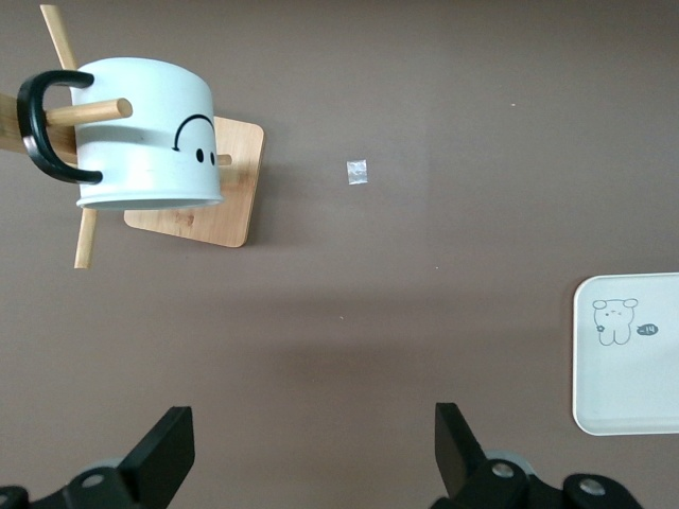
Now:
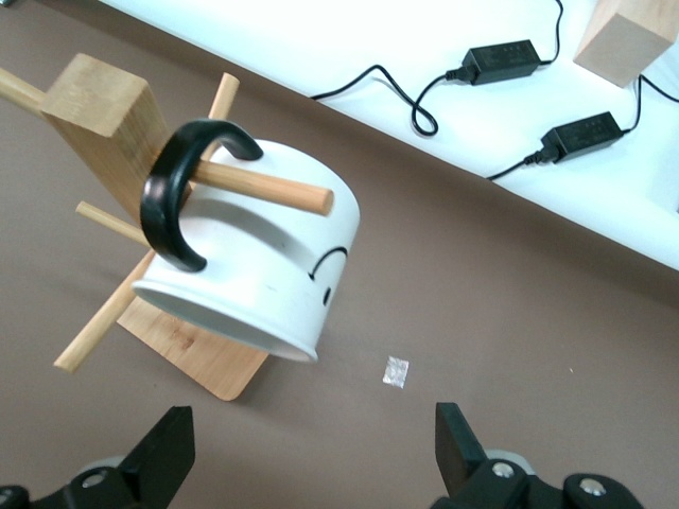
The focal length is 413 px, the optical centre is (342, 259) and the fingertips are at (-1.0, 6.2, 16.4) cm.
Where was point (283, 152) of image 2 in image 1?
[110, 66]
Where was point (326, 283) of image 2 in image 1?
[193, 147]
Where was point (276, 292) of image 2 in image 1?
[155, 171]
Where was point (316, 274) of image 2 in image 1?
[179, 145]
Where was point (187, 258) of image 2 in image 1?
[86, 177]
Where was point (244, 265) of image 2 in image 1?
[126, 163]
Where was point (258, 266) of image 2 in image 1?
[134, 160]
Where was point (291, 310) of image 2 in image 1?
[175, 178]
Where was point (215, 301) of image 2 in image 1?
[126, 194]
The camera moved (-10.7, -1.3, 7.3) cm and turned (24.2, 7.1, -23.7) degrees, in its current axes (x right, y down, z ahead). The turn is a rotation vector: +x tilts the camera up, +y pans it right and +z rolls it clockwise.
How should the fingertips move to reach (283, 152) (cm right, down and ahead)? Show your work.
Match in image 1: (110, 66)
Lens distortion: small
With the camera's turn undone = (110, 66) rotated by (-24.2, -7.1, 23.7) degrees = (136, 164)
Disparity in x = 136 − 283 = -147 px
Pixels from centre = 136 − 342 = -206 px
Depth = (focal length × move right − pixels from centre × move ahead) ÷ disparity = (413 × (-10.7) − (-206) × 7.3) ÷ (-147) = (-4419.1 − (-1503.8)) ÷ (-147) = -2915.3 ÷ (-147) = 19.8 cm
Right of the camera = (x − centre x) × depth ÷ focal length = (283 − 342) × 19.8 ÷ 413 = -2.8 cm
Down from the camera = (y − centre y) × depth ÷ focal length = (152 − 259) × 19.8 ÷ 413 = -5.1 cm
Offset = (right, down, depth) − fingertips = (-2.8, -5.1, 19.8) − (-1.0, 6.2, 16.4) = (-1.8, -11.3, 3.4) cm
Between the fingers? no
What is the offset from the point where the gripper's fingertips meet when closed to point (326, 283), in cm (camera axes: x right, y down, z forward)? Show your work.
Match in image 1: (193, 147)
Lens distortion: small
With the camera's turn undone = (193, 147) rotated by (-24.2, -7.1, 23.7) degrees = (166, 258)
Disparity in x = 166 − 326 = -160 px
Pixels from centre = 166 − 342 = -176 px
Depth = (focal length × move right − pixels from centre × move ahead) ÷ disparity = (413 × (-10.7) − (-176) × 7.3) ÷ (-160) = (-4419.1 − (-1284.8)) ÷ (-160) = -3134.3 ÷ (-160) = 19.6 cm
Right of the camera = (x − centre x) × depth ÷ focal length = (326 − 342) × 19.6 ÷ 413 = -0.8 cm
Down from the camera = (y − centre y) × depth ÷ focal length = (283 − 259) × 19.6 ÷ 413 = 1.1 cm
Offset = (right, down, depth) − fingertips = (-0.8, 1.1, 19.6) − (-1.0, 6.2, 16.4) = (0.2, -5.1, 3.2) cm
Between the fingers? no
